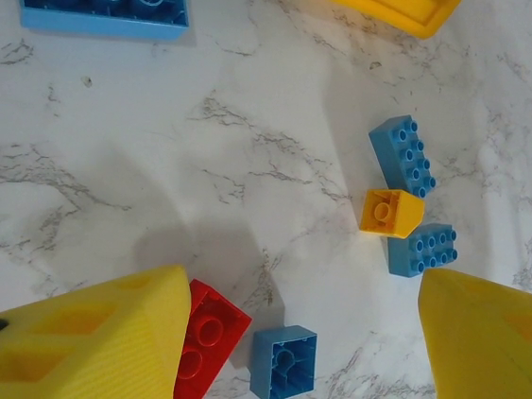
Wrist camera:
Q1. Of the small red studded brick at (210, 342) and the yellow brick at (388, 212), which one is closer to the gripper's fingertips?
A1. The small red studded brick

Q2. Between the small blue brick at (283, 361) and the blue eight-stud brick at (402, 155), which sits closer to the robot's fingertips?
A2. The small blue brick

